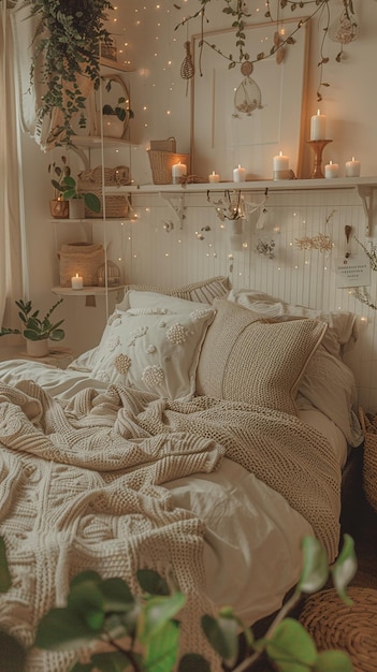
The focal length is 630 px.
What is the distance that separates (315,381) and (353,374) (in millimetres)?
392

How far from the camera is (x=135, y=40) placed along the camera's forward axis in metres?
3.05

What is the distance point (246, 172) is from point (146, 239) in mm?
673

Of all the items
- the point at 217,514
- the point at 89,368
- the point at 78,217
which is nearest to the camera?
the point at 217,514

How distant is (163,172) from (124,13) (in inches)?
33.6

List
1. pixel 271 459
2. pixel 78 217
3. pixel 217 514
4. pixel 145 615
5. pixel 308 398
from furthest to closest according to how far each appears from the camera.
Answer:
1. pixel 78 217
2. pixel 308 398
3. pixel 271 459
4. pixel 217 514
5. pixel 145 615

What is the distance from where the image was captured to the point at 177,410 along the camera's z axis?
6.91ft

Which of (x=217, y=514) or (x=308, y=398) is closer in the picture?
(x=217, y=514)

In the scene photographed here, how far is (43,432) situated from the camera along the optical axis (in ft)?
6.30

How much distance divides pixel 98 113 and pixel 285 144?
103 cm

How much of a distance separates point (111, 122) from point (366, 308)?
1512 millimetres

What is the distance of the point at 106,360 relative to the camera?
2.54m

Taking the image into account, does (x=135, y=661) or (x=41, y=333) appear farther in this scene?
(x=41, y=333)

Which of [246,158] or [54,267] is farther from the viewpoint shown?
[54,267]

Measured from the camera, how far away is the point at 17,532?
1.33m

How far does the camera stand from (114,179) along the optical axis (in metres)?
3.20

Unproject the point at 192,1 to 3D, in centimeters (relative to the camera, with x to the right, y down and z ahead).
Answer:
(2, -151, 284)

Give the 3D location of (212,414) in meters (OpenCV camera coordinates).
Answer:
(0.08, 0.26, 2.03)

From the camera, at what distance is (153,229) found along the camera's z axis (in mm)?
3184

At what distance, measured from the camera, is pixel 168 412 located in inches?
79.4

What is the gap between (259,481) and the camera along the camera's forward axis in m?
1.74

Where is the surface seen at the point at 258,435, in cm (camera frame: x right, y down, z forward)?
(21, 30, 188)

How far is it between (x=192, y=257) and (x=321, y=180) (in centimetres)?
81
